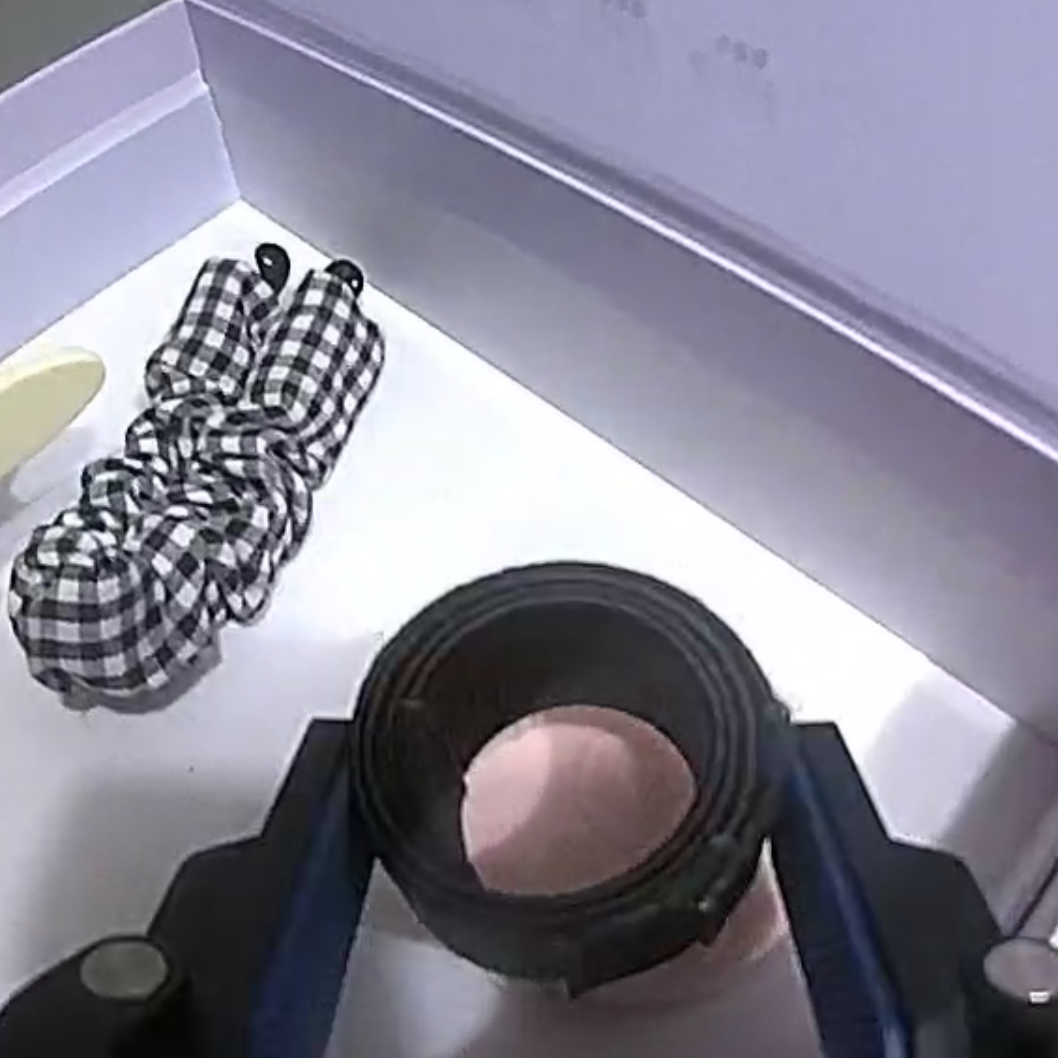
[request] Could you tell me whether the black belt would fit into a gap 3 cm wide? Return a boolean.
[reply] false
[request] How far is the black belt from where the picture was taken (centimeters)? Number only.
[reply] 12.2
